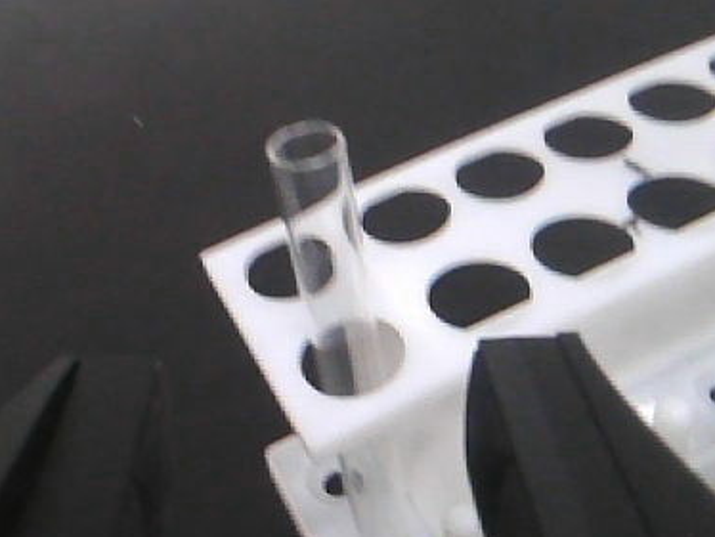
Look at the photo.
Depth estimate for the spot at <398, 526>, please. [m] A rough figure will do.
From the viewpoint of this photo, the spot at <398, 526> is 0.27 m away.
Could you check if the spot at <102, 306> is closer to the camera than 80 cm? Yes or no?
Yes
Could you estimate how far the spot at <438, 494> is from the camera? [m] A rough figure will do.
The depth of the spot at <438, 494> is 0.26 m.
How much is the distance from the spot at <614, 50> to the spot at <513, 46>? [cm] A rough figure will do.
The estimated distance from the spot at <513, 46> to the spot at <614, 50> is 5 cm.
